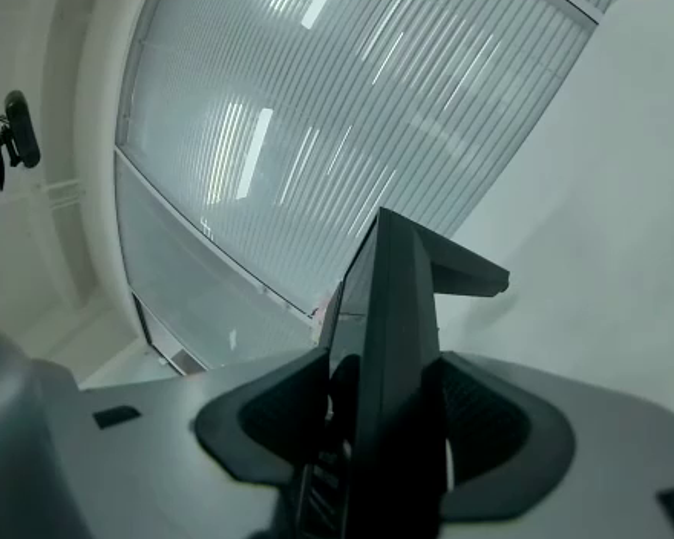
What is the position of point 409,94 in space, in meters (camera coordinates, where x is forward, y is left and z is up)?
(0.382, -0.140, 0.363)

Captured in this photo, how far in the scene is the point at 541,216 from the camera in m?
0.197

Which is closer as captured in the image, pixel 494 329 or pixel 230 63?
pixel 494 329

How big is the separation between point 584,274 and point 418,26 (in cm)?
54.0

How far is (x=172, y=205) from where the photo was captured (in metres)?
0.834

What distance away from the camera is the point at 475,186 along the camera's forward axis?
41.2 cm

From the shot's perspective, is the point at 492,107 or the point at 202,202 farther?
the point at 202,202

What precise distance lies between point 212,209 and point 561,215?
0.897 metres

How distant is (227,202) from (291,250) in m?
0.271

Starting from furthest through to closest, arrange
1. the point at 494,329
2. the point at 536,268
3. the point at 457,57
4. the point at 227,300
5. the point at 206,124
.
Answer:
1. the point at 227,300
2. the point at 206,124
3. the point at 457,57
4. the point at 494,329
5. the point at 536,268

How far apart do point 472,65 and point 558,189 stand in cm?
33.8

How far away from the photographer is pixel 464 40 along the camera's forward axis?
281mm

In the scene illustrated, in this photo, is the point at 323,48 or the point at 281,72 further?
the point at 281,72

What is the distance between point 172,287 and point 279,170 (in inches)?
36.53

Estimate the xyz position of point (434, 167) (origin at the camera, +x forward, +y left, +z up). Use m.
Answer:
(0.434, -0.204, 0.217)

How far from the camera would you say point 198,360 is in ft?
4.523

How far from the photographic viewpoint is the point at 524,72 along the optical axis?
26.1 centimetres

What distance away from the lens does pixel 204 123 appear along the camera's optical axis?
24.46 inches

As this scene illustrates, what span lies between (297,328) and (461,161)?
0.730 metres

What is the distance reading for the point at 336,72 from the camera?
16.43 inches

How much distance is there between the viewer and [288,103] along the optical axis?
19.46 inches

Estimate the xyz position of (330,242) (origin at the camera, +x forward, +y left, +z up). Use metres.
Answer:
(0.627, 0.020, 0.072)

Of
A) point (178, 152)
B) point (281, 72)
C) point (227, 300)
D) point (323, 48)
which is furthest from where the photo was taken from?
point (227, 300)
